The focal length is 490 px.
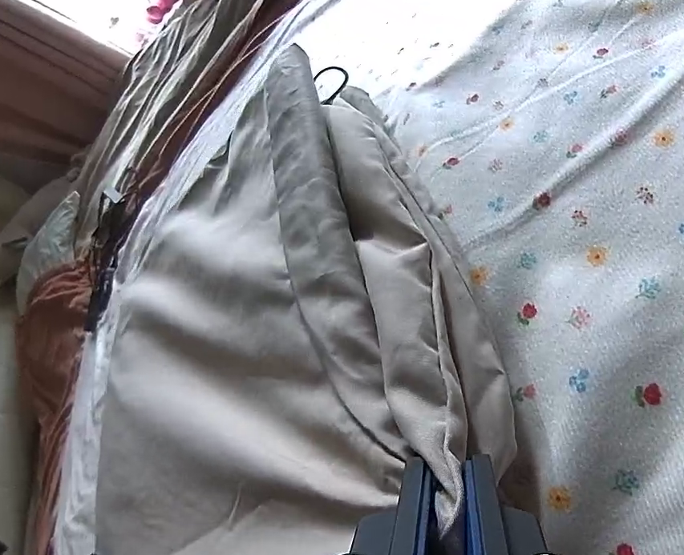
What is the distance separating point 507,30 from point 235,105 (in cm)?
54.5

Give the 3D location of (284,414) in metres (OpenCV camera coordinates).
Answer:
(-0.026, 0.057, 0.204)

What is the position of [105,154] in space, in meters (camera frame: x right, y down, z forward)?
(-0.720, -0.380, 1.336)

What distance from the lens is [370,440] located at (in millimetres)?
152

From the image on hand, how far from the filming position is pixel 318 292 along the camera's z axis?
0.189 metres

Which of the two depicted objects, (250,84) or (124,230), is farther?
(124,230)

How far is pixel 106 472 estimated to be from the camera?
0.323m

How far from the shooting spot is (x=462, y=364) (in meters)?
0.148

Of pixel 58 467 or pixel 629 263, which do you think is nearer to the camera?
pixel 629 263

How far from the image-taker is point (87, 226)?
1.261m

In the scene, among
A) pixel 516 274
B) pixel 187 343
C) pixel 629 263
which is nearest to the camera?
pixel 629 263

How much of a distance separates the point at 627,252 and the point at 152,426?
0.894 ft

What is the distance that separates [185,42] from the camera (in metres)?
1.305

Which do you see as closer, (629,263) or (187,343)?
(629,263)

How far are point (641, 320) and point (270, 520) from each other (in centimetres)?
16.0

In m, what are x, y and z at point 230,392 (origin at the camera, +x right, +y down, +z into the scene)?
(-0.058, 0.056, 0.243)

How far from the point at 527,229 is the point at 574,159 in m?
0.032

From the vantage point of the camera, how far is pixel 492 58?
23.2 cm

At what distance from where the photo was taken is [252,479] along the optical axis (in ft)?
0.654

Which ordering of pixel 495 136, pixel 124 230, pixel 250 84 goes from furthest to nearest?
pixel 124 230
pixel 250 84
pixel 495 136

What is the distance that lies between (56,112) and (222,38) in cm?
106.2

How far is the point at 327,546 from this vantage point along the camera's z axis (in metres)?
0.155

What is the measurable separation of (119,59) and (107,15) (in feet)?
0.872
